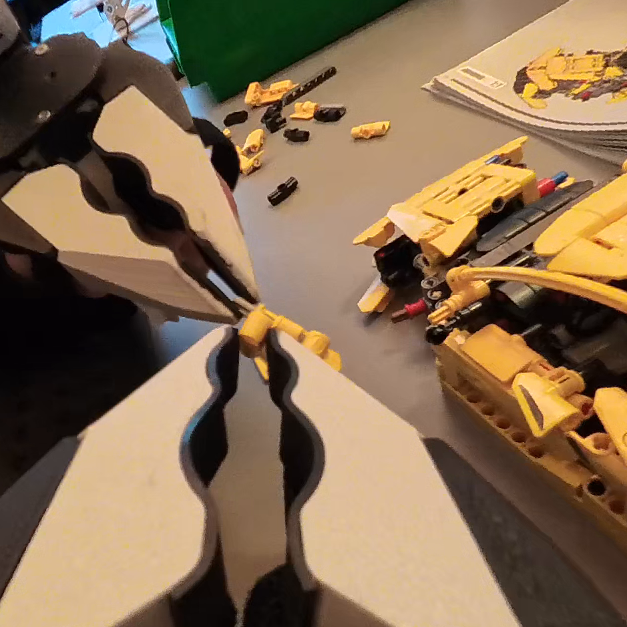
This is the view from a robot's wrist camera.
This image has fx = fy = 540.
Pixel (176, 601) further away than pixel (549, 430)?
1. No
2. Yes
1
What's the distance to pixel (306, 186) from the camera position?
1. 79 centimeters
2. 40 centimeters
2
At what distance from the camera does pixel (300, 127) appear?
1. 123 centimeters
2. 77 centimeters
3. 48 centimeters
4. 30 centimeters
3
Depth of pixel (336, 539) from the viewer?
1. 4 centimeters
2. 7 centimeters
2
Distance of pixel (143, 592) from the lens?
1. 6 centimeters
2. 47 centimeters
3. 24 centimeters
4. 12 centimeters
1
